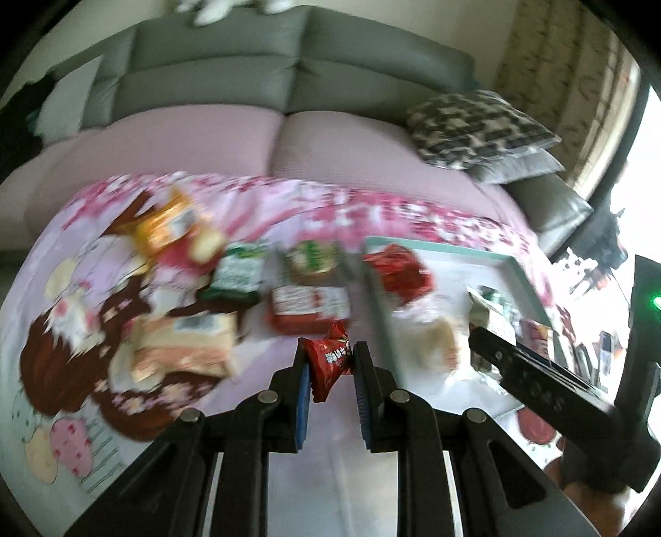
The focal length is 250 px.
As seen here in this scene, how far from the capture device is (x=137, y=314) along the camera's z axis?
7.89 inches

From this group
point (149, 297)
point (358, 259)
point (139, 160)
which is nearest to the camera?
point (149, 297)

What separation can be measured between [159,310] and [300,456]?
188 millimetres

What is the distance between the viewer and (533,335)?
0.25 m

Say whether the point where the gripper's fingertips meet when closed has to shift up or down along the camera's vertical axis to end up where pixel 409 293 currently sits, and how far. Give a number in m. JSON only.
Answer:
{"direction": "up", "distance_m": 0.026}

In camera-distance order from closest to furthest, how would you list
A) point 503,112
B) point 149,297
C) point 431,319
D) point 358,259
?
point 149,297 < point 431,319 < point 358,259 < point 503,112

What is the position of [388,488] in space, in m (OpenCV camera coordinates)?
(0.049, 0.169, 0.156)

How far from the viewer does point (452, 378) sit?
9.01 inches

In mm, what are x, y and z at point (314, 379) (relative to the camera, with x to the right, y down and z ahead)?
(-7, 41, 105)

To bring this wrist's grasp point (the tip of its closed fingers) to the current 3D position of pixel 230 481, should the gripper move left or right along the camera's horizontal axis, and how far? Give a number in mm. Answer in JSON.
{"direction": "left", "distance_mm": 24}

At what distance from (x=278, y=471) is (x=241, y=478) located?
0.482 feet

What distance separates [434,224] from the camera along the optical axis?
397mm

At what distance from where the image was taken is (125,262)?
223 millimetres

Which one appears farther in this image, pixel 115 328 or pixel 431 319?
pixel 431 319

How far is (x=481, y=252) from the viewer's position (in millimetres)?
342

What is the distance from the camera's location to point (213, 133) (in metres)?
0.50

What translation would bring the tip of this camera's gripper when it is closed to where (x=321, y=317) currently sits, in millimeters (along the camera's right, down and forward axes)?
(-7, -6, 92)

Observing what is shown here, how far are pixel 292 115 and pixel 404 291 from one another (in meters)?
0.82

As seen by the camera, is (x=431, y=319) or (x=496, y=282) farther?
(x=496, y=282)

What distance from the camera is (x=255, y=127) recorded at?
573mm

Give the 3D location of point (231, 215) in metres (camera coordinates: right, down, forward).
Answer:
(-0.129, -0.090, 0.308)

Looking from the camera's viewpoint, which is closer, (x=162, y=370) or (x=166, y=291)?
(x=162, y=370)

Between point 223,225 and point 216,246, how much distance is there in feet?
0.19

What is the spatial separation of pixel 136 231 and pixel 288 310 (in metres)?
0.18

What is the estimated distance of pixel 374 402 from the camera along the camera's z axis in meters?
0.08

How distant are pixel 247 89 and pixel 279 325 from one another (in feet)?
2.96

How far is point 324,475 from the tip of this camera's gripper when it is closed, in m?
0.12
